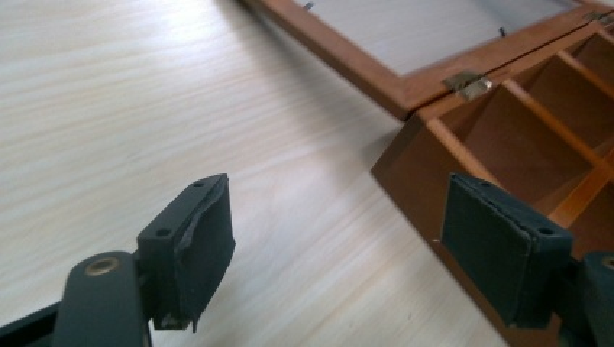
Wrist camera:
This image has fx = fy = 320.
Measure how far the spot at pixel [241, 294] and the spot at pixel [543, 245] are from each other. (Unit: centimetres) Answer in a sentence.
They're about 10.7 cm apart.

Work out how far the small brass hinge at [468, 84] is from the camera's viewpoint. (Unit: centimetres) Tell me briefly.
Roughly 15.4 cm.

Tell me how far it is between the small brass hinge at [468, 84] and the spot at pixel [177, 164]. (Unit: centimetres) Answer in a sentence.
It's about 14.8 cm.

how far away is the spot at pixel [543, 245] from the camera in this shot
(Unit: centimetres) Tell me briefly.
6.3 cm.

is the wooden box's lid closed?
no, it's open

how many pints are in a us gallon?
there are 8 pints in a us gallon.

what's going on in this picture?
a dark two-fingered gripper is held over a pale wood-grain surface next to an open brown wooden box with compartments and a hinged lid.

